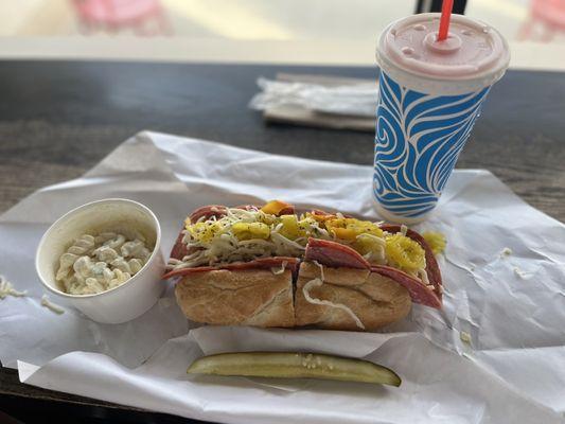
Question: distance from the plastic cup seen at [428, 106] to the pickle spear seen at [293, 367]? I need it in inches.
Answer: 7.9 in

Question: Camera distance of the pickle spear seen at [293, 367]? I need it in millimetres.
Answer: 536 mm

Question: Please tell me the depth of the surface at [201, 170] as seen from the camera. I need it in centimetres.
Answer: 66.2 cm

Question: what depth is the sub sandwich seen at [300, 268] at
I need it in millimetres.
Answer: 540 mm

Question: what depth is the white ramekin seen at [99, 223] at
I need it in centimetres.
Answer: 59.3 cm

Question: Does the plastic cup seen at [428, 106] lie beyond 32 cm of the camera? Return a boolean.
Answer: true

